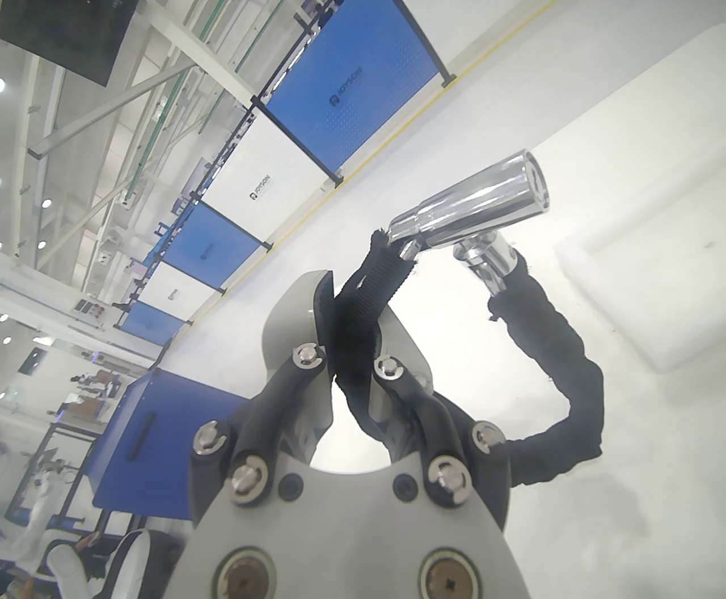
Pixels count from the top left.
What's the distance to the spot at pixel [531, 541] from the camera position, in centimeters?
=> Around 22.9 centimeters.
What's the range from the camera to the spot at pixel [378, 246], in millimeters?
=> Around 103 millimeters.
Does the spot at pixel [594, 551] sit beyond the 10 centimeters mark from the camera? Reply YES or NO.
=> YES.
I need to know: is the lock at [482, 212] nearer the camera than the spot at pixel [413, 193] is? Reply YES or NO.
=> YES.
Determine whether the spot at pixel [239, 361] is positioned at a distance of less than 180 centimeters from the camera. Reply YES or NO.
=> NO.
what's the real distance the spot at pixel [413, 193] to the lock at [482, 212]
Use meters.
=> Around 2.053 meters.
